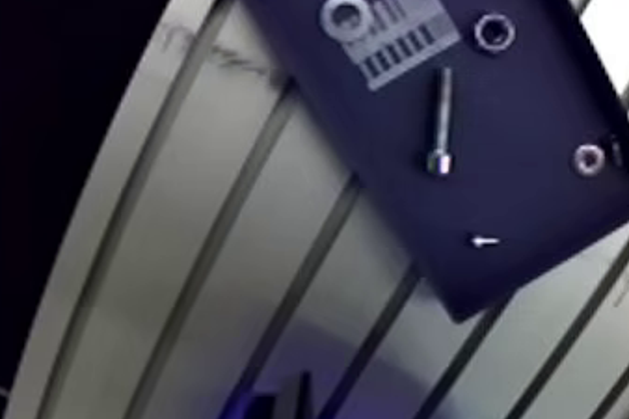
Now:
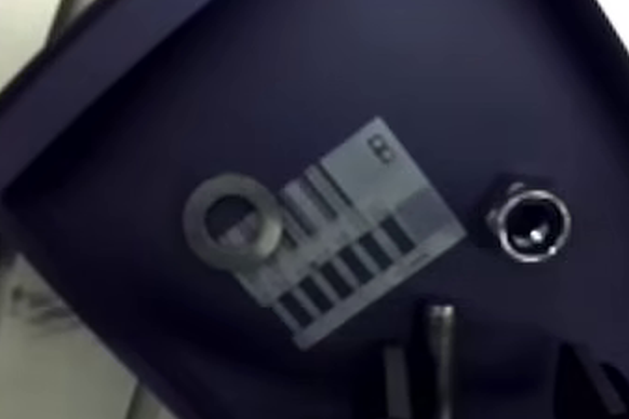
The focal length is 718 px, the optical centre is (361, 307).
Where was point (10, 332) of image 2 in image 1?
[205, 71]
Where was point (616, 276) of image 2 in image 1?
[540, 72]
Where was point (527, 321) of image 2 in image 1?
[491, 90]
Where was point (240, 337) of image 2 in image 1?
[340, 80]
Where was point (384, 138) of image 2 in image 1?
out of view
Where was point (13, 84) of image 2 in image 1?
out of view
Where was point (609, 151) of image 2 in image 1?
[537, 5]
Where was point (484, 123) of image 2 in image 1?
out of view
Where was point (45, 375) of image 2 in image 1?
[220, 99]
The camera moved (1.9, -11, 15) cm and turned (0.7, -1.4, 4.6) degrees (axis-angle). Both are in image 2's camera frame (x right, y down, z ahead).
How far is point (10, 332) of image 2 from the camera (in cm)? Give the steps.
In image 1: (205, 71)
Lens distortion: too large to triangulate
Depth ~ 17.8 cm
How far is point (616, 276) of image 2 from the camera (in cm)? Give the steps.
In image 1: (540, 72)
Lens distortion: too large to triangulate
Depth ~ 17.9 cm
